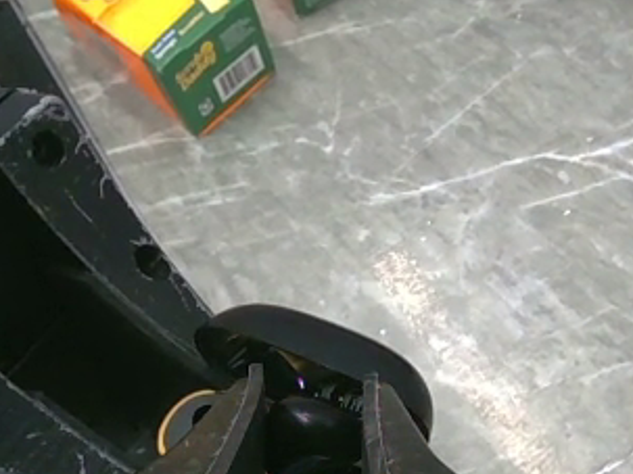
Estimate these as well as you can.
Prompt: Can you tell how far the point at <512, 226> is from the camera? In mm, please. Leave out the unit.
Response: 458

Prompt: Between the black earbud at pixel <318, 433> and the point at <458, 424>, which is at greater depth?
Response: point at <458, 424>

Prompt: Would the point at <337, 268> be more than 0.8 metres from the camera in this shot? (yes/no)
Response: no

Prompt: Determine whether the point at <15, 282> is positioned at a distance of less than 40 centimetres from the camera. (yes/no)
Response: yes

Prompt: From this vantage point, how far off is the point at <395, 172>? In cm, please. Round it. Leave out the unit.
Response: 49

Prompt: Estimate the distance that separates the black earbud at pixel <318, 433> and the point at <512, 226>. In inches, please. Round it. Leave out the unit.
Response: 13

